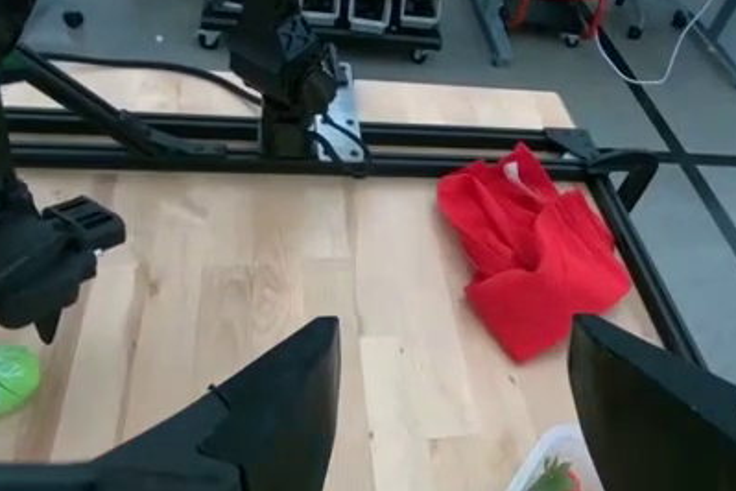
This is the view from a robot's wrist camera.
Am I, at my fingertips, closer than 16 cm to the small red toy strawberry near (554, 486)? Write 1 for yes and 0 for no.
0
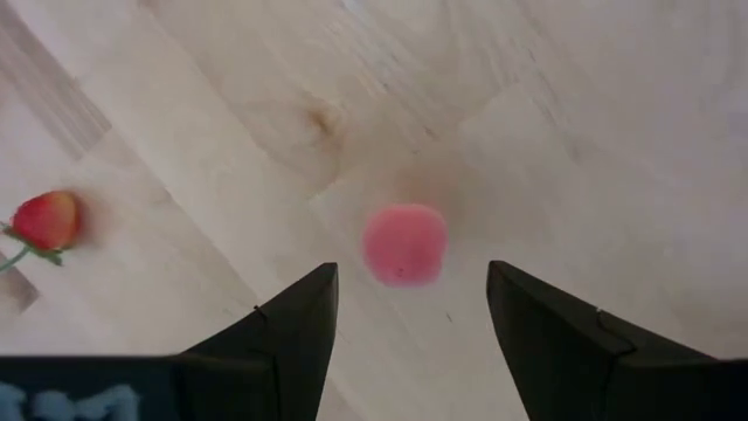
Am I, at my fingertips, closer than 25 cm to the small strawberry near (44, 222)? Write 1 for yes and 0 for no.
1
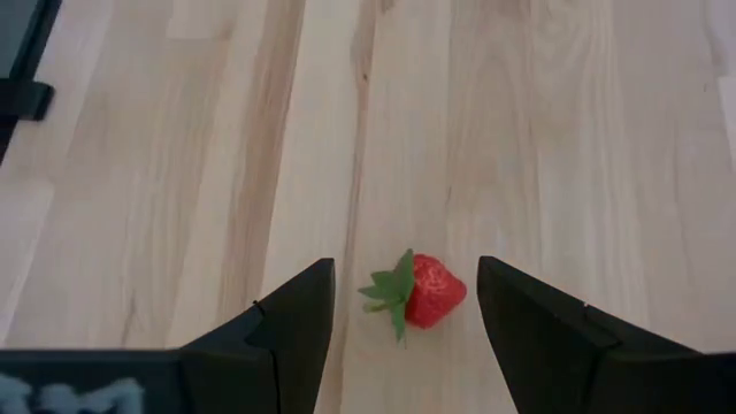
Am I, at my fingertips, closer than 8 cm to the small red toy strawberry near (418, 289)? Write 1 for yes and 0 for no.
1
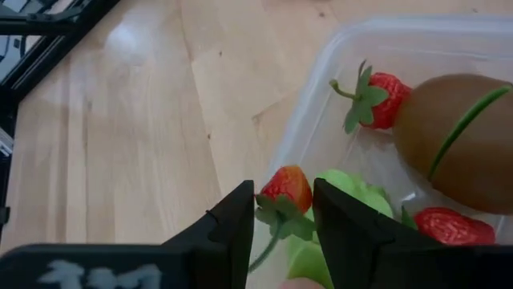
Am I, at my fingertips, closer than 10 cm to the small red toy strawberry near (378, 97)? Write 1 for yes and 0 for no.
1
